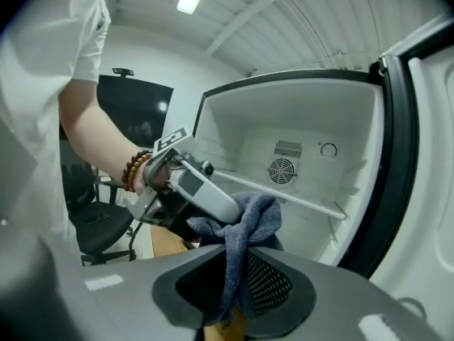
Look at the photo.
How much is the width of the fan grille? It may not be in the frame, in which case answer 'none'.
8.1 cm
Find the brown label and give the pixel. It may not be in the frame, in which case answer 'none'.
none
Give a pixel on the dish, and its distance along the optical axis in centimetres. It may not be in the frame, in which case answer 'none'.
none
